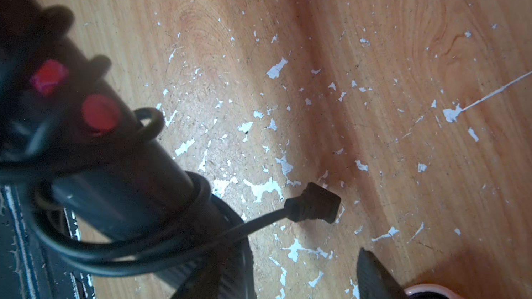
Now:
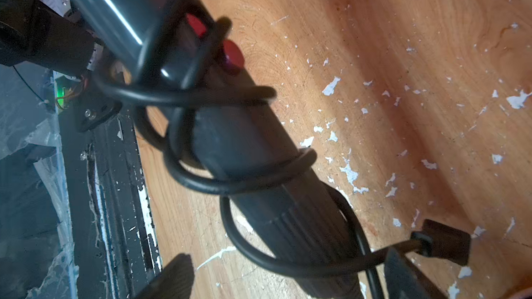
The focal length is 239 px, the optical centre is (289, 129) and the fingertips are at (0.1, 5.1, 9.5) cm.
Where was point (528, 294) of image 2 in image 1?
[419, 290]
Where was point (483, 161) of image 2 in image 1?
[409, 169]
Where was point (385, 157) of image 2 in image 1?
[322, 153]
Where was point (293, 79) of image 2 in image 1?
[236, 53]
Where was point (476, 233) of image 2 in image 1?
[390, 233]
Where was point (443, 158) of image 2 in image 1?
[375, 161]
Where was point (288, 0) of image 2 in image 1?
out of view
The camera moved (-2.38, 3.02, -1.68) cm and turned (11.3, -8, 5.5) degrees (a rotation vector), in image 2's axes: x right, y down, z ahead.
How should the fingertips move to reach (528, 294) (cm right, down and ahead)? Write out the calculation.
Same point in image 1: (419, 290)
Lens distortion: small
Corrected for the turn = (419, 290) rotated by (-11.3, 8, -5.5) degrees = (520, 375)
Parallax in y = 375 − 294 = 81 px
Pixels from centre = 375 − 129 = 246 px
Depth = (focal length × move down − pixels from centre × move ahead) / parallax = (239 × 3.02 − 246 × (-1.68)) / 81 = (721.78 − (-413.28)) / 81 = 1135.06 / 81 = 14.0 cm
Right of the camera ≈ 14.0 cm
Down from the camera ≈ 9.0 cm
From the fingertips = (right, down, depth) − fingertips = (14.0, 9.0, 14.0) − (0.1, 5.1, 9.5) = (13.9, 3.9, 4.5) cm
If I closed now, would that point be between the fingertips? no
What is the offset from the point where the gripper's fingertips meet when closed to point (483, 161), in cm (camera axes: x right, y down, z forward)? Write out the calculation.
Same point in image 1: (409, 169)
Lens distortion: small
Corrected for the turn = (409, 169) rotated by (-11.3, 8, -5.5) degrees = (469, 210)
Parallax in y = 210 − 161 = 49 px
Pixels from centre = 210 − 129 = 81 px
Depth = (focal length × move down − pixels from centre × move ahead) / parallax = (239 × 3.02 − 81 × (-1.68)) / 49 = (721.78 − (-136.08)) / 49 = 857.86 / 49 = 17.5 cm
Right of the camera = (x − centre x) × depth / focal length = (483 − 289) × 17.5 / 239 = 14.2 cm
Down from the camera = (y − centre y) × depth / focal length = (161 − 129) × 17.5 / 239 = 2.3 cm
From the fingertips = (right, down, depth) − fingertips = (14.2, 2.3, 17.5) − (0.1, 5.1, 9.5) = (14.1, -2.8, 8.0) cm
If I closed now, would that point be between the fingertips? no
